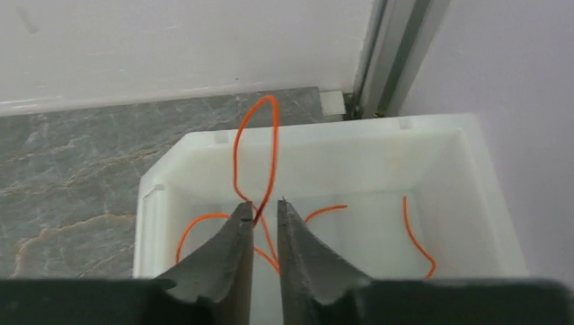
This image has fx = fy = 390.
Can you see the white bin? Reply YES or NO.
YES

